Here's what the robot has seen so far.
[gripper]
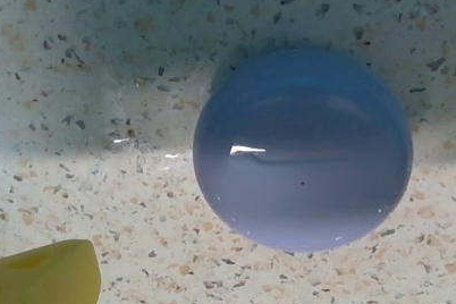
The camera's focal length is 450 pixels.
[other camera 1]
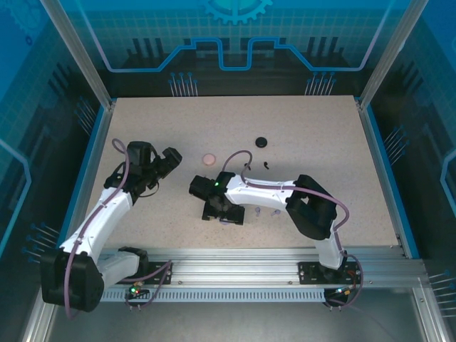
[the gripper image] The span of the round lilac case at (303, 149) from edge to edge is 4.9 cm.
